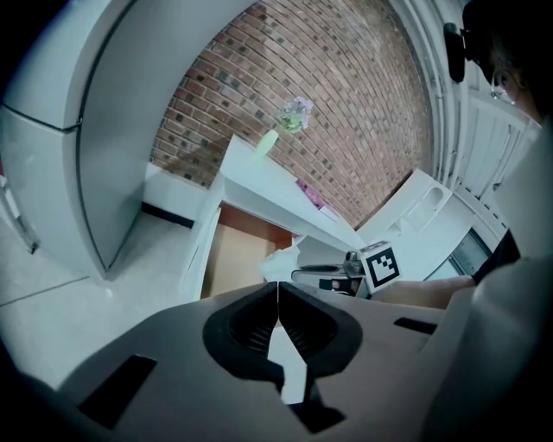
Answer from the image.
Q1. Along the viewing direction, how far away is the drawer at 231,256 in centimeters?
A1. Estimated at 40.9 cm.

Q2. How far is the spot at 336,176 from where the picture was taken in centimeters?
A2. The spot at 336,176 sits about 106.7 cm away.

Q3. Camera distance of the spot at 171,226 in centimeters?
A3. Roughly 81.8 cm from the viewpoint.

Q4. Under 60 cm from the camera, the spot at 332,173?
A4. no

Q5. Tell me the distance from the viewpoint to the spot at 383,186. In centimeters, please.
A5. Roughly 133.7 cm.

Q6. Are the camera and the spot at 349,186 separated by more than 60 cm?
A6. yes

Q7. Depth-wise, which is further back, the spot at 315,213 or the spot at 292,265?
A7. The spot at 315,213, by depth.

